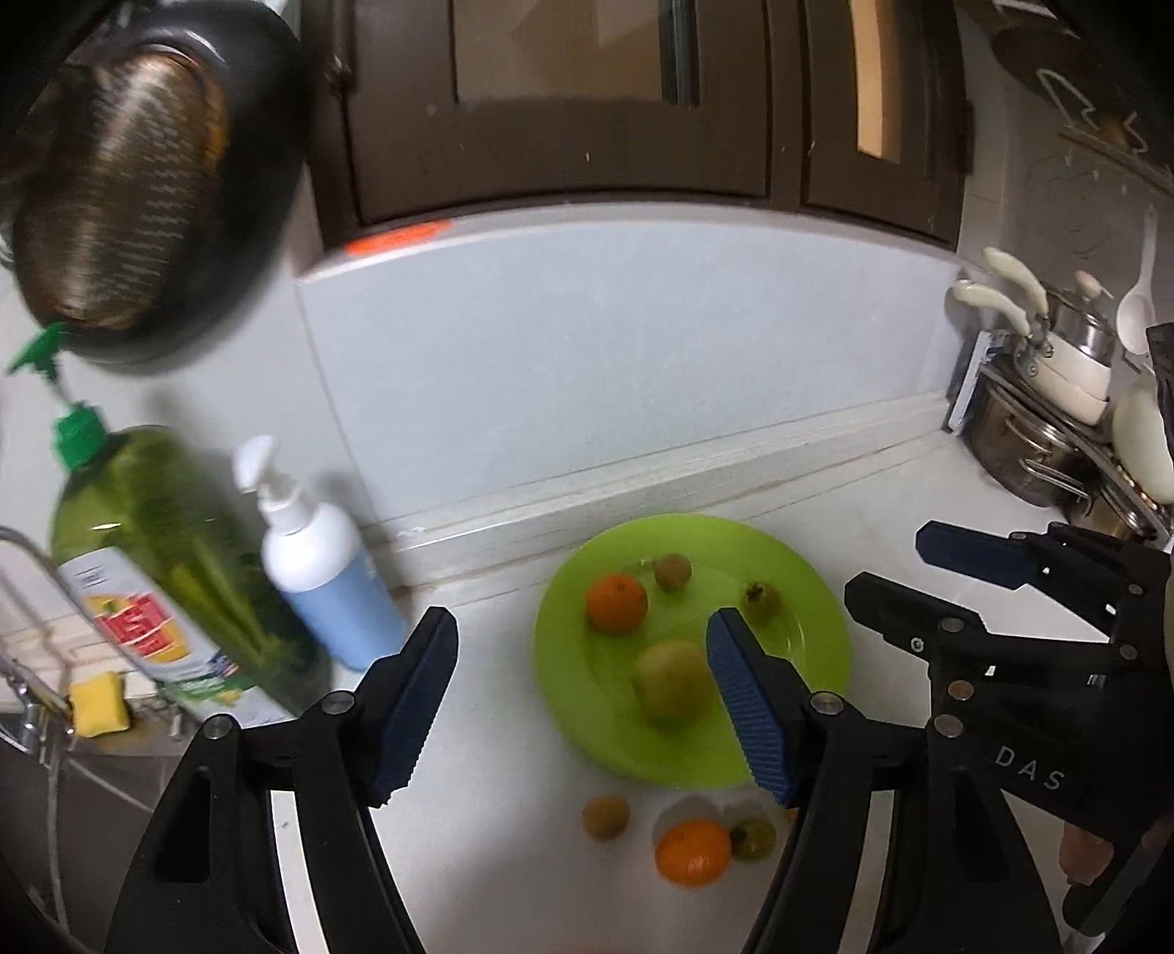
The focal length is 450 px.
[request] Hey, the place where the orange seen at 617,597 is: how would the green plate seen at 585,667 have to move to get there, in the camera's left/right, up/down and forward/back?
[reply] 0.021 m to the right / 0.045 m up / 0.012 m forward.
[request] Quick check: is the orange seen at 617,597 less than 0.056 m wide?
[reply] Yes.
